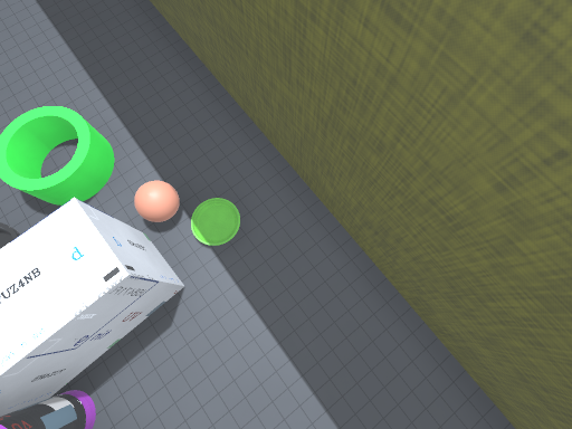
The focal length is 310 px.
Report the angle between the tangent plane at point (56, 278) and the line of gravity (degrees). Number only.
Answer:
90
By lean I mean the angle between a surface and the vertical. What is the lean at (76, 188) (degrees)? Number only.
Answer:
0
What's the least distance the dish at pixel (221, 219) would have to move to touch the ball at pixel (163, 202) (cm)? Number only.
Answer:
1.7
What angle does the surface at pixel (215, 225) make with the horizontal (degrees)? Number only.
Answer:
0
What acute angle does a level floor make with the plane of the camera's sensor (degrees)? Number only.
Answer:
17
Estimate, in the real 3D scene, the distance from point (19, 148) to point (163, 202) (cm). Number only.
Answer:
18.4
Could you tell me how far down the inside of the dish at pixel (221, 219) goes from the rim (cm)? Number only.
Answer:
0.6
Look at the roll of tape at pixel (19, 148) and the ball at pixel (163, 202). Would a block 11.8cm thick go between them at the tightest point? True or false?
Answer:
False.
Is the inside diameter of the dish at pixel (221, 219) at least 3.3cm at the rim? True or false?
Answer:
True.
